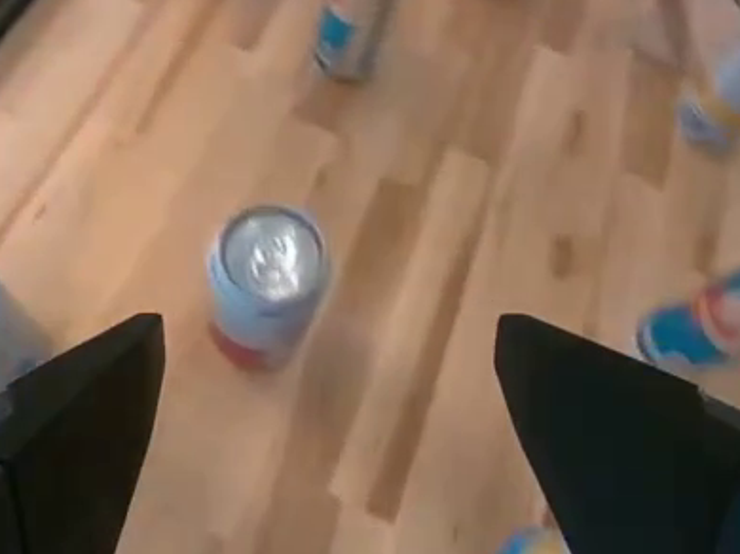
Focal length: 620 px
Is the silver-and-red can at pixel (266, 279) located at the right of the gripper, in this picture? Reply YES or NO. NO
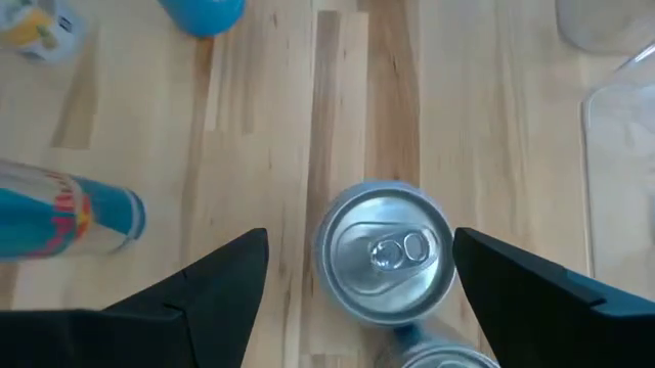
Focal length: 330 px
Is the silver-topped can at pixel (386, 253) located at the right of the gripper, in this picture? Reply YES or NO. YES
